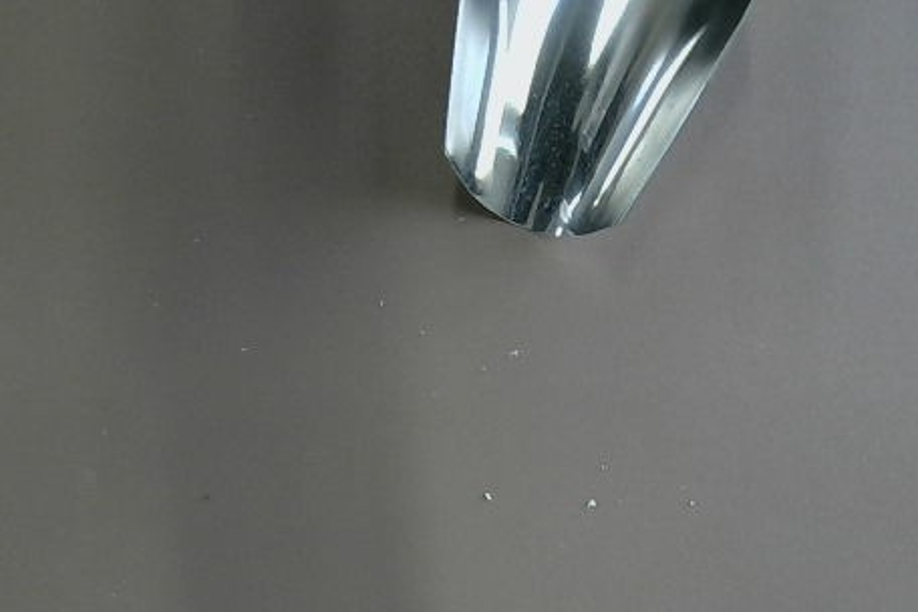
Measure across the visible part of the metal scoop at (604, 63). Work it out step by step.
Real size ~ 8.4 cm
Opposite edges: (456, 49), (709, 74)
Size in the image = sqrt((709 - 456)**2 + (74 - 49)**2) = 254 px
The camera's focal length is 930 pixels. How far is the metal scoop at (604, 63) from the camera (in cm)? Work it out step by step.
Distance from the camera = focal length * real size / size in the image = 930 * 8.4 / 254 = 30.8 cm
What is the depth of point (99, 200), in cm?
34.2
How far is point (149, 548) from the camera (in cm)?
35.1
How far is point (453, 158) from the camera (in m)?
0.319
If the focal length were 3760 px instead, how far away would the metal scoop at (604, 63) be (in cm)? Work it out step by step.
Distance from the camera = focal length * real size / size in the image = 3760 * 8.4 / 254 = 124.3 cm
